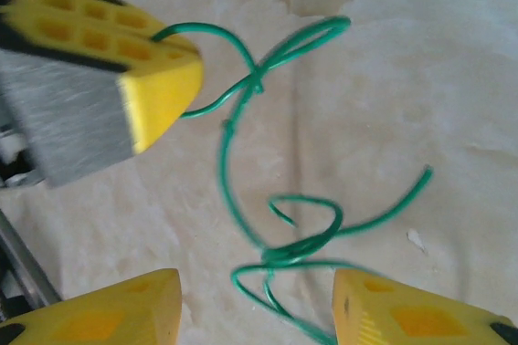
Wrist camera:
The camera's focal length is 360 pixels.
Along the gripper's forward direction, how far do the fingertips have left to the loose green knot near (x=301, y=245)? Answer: 7.5 centimetres along the approach axis.
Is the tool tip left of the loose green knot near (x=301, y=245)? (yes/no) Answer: Yes
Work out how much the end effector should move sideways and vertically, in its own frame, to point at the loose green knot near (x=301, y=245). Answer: Shift 2.3 centimetres right and 5.0 centimetres down.
